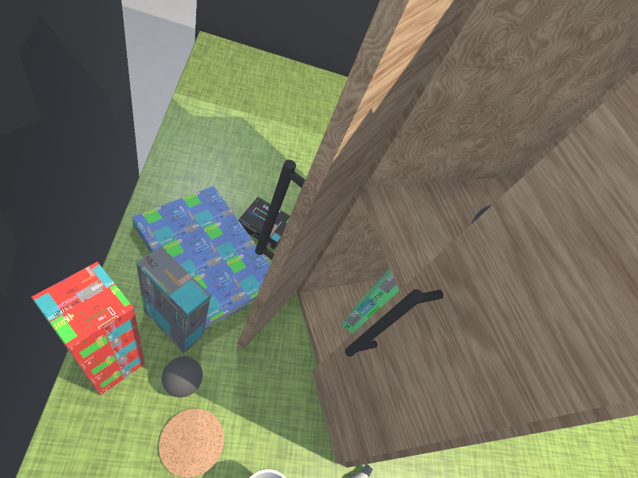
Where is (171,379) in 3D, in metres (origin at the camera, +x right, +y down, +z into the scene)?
(-0.203, 0.194, 0.574)

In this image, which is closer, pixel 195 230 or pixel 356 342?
pixel 356 342

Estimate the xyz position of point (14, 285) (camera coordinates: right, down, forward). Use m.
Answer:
(-0.596, 0.091, 0.815)

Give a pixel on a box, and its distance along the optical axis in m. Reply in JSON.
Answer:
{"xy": [94, 325], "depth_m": 0.419}

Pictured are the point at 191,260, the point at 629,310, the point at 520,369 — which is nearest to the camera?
the point at 629,310

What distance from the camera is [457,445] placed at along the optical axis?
38.4cm

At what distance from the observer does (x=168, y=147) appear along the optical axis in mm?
839

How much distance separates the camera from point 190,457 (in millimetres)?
573

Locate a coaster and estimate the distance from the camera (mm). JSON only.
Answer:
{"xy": [191, 443], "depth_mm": 583}

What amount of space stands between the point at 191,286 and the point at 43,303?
16.0 cm

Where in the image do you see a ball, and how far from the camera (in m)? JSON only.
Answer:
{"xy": [182, 377], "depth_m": 0.575}

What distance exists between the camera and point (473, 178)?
1.801 ft

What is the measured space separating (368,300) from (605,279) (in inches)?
16.51

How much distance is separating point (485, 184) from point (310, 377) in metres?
0.40

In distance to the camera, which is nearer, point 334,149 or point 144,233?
point 334,149

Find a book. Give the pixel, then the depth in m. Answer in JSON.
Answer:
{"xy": [207, 248], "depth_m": 0.718}

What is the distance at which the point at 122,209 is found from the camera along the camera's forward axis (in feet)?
4.77

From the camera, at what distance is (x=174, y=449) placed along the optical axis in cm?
57.3

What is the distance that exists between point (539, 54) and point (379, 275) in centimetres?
47.7

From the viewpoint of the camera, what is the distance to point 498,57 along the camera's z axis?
0.36 m

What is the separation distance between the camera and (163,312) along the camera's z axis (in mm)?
579
